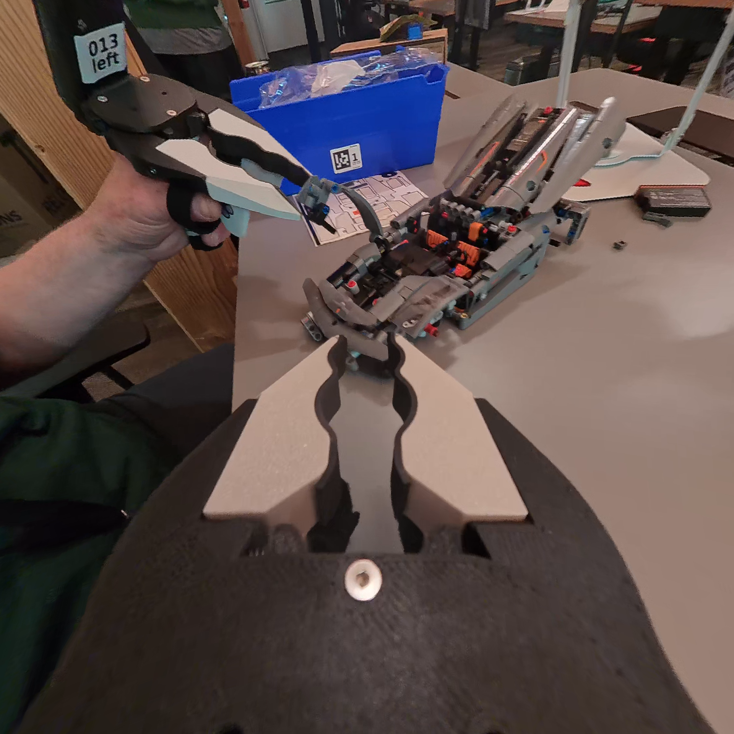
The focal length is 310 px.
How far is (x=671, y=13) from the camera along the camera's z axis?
1.539 meters

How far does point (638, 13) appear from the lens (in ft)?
5.398

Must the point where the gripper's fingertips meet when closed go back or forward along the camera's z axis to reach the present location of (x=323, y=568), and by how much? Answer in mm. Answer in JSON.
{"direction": "back", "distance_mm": 102}

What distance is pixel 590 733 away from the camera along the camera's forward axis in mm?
36

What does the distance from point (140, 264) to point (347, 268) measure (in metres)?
0.218

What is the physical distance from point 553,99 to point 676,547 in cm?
73.3

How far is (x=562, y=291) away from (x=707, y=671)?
24.0 cm

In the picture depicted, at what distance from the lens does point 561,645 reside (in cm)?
4.3

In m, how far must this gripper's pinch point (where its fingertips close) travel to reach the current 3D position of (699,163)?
0.508

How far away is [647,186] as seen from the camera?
1.071 ft

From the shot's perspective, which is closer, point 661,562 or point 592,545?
point 592,545

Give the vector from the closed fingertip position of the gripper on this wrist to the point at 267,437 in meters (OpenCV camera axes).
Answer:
(-0.026, 0.033, -0.072)

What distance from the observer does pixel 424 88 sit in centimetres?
37.9

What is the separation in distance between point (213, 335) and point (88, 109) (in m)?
0.658

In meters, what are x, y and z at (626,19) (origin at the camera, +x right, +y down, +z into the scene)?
(1.364, -1.824, 1.617)

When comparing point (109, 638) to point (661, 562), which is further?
point (661, 562)

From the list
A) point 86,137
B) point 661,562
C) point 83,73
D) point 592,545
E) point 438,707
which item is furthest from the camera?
point 86,137

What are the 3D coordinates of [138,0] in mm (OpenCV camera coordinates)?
(-902, -1449, 1218)

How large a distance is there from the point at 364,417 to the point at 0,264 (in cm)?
269.5

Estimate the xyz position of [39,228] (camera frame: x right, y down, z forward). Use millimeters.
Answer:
(-2139, -904, 2010)

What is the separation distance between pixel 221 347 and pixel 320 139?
368 mm

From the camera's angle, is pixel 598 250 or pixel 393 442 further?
pixel 598 250

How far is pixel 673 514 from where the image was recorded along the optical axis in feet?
0.530

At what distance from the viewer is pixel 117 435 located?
0.276 metres

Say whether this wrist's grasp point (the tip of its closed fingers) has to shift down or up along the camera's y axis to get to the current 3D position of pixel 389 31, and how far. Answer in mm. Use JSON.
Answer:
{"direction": "up", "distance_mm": 801}

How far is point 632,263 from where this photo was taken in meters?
0.279

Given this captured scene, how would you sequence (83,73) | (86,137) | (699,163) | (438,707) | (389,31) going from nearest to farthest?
(438,707) < (83,73) < (699,163) < (86,137) < (389,31)
